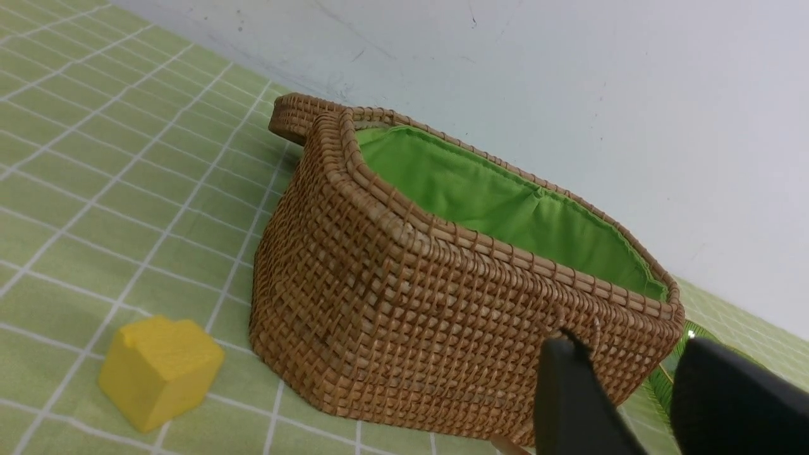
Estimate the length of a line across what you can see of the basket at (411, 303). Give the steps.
Physical size ≈ 27.2 cm
Edge pixels: (258, 244), (685, 319)
Size in the image = √((685 − 258)² + (319 − 244)²) = 434 px
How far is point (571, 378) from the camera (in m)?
0.09
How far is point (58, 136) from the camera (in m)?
0.39
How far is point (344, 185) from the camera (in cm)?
28.1
